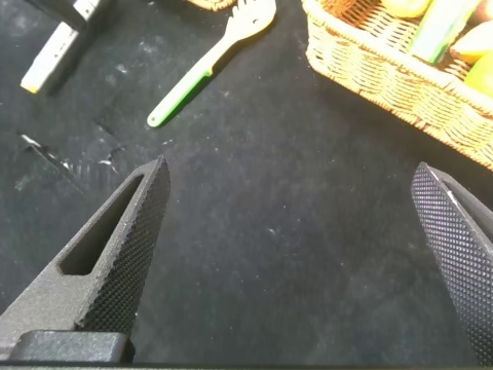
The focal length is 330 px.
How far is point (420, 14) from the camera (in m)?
0.300
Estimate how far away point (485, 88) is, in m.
0.226
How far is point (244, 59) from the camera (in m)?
0.332
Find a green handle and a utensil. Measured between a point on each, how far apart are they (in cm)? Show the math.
Green handle: at (200, 71), depth ≈ 32.5 cm
Utensil: at (243, 21), depth ≈ 33.9 cm
Offset in the image plane ≈ 7.0 cm
Depth offset = 33.9 - 32.5 = 1.4 cm
Distance = √(offset in the image plane² + depth offset²) = √(7.0² + 1.4²) = 7.1 cm
